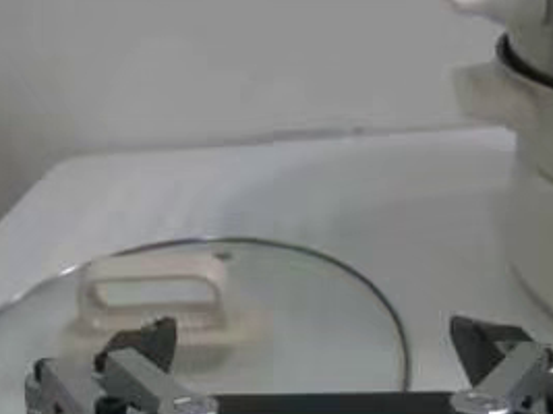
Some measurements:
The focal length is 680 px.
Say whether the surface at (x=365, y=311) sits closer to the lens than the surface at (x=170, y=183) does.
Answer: Yes.
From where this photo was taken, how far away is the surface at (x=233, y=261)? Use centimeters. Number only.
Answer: 50.2
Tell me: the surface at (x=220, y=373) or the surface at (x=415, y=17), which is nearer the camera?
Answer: surface at (x=220, y=373)
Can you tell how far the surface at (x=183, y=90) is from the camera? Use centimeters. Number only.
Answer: 72.1
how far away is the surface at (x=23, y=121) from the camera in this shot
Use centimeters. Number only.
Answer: 75.3
